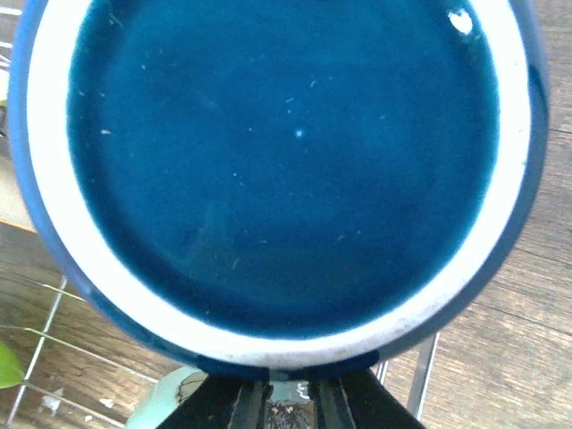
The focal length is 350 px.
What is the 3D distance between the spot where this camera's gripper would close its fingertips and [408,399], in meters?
0.152

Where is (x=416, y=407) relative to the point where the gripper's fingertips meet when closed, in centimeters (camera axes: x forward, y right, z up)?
(10.7, 7.6, -7.9)

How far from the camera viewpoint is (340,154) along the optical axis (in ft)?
0.218

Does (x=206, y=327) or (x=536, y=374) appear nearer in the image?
(x=206, y=327)

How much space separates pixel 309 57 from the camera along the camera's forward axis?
0.216 ft

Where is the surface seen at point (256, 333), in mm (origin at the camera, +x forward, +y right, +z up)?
(63, -5, -22)

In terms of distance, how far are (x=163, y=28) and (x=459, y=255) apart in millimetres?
70

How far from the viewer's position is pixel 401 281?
0.065 metres

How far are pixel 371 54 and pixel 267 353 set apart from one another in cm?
5.8

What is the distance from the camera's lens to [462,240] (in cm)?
6.5

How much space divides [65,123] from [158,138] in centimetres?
1.6

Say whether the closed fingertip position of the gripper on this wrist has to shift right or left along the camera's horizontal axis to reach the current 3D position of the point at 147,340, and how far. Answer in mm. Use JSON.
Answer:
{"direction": "left", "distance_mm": 27}

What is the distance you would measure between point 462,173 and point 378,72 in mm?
25

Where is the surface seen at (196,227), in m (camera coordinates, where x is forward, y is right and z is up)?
(0.068, -0.017, -0.003)

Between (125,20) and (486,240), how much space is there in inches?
3.06

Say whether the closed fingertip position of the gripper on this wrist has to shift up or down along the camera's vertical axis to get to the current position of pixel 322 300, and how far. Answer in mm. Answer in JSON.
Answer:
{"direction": "up", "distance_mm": 18}

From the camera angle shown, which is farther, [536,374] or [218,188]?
[536,374]

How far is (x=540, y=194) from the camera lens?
0.216 metres

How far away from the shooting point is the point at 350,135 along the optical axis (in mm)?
66

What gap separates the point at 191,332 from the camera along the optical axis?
0.063 meters

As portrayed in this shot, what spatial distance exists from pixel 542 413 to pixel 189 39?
0.252 meters

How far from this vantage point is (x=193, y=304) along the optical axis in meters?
0.064

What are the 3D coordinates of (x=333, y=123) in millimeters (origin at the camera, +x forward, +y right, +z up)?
(66, 9, 17)

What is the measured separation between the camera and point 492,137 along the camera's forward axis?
6.3 centimetres
